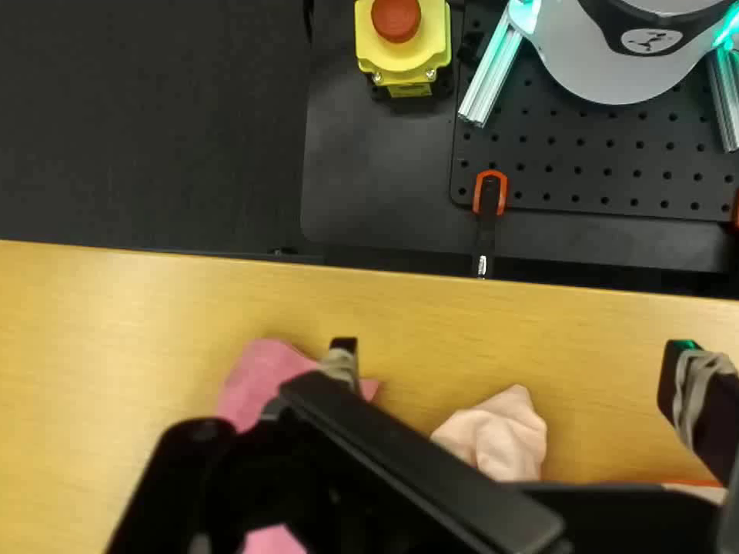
Q1. Which is nearer to us in this shot, the point at [336, 437] or the point at [556, 112]?
A1. the point at [336, 437]

Q2. Tell which is farther away: the point at [8, 95] or the point at [372, 218].
A2. the point at [8, 95]

Q3. I need to know: is the point at [215, 462] over 19 centimetres from the camera?
A3. no

Q4. Please determine whether the point at [343, 444] is closer to the camera than the point at [353, 121].
A4. yes

Q5. Measure how far the point at [8, 95] and the point at [343, 444] are from each other. (Unit: centimeters)
A5. 163.7 centimetres

Q6. In three-dimensional space, how far apart are the point at [556, 112] and the point at [215, 462] (centimeters)?
A6. 44.7 centimetres

